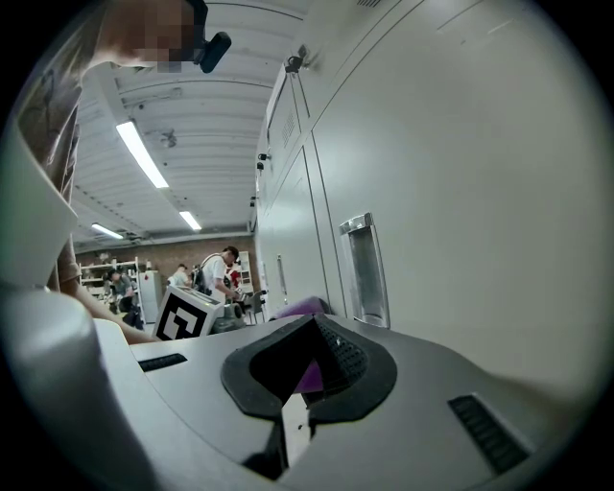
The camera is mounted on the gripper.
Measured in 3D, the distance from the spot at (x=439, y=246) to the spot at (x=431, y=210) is 21 mm.
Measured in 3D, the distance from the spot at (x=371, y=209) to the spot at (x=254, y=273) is 4465 mm.
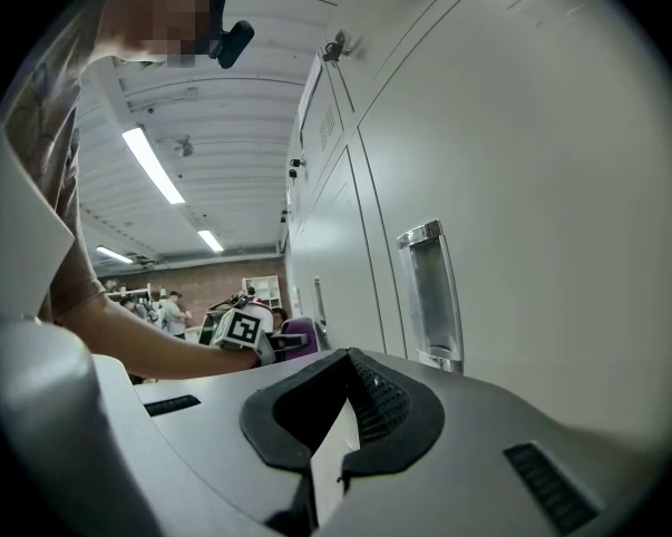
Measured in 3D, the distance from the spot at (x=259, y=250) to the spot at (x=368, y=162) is 4513 mm.
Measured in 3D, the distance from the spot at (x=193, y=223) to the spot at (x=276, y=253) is 2112 mm.
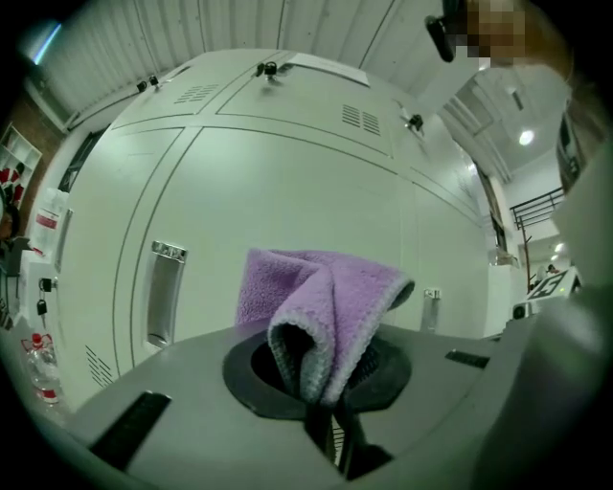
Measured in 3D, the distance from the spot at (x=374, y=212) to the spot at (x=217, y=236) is 153 mm.
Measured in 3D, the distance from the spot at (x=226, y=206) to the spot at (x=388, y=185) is 181 mm.
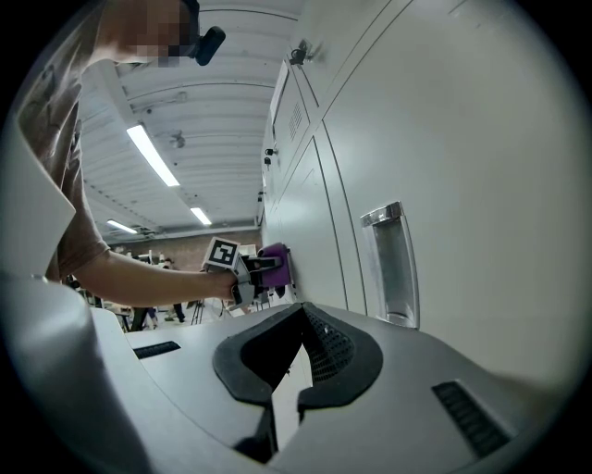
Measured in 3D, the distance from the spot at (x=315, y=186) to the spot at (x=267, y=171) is 465 mm.
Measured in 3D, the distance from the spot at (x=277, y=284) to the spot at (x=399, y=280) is 311 mm.
